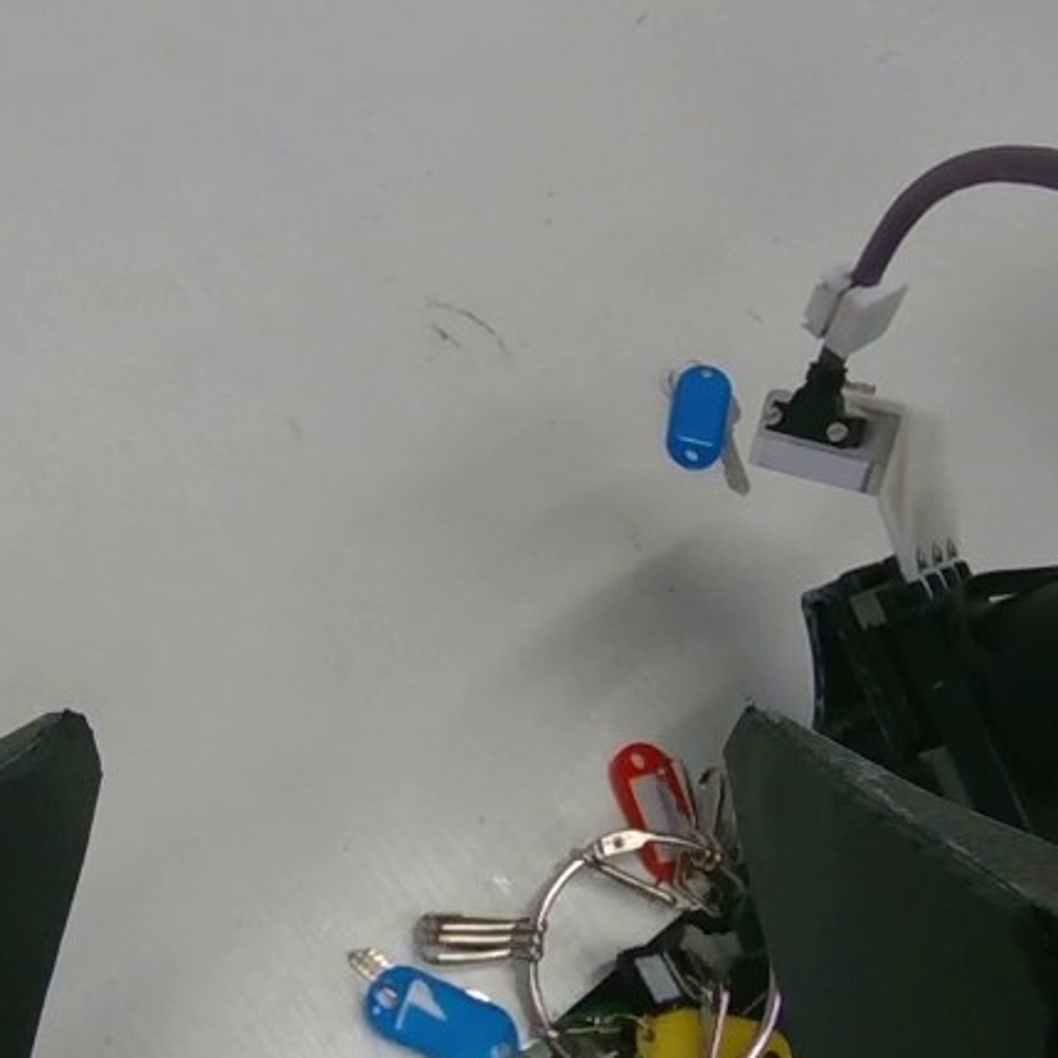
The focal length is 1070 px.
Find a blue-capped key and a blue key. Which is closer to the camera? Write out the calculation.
Blue-capped key: pixel (450, 1024), depth ≈ 32.1 cm
Blue key: pixel (704, 395), depth ≈ 44.0 cm
Depths: 32.1 < 44.0
Answer: blue-capped key
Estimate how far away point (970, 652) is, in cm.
27.7
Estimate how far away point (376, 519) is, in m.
0.403
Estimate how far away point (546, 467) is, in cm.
42.3
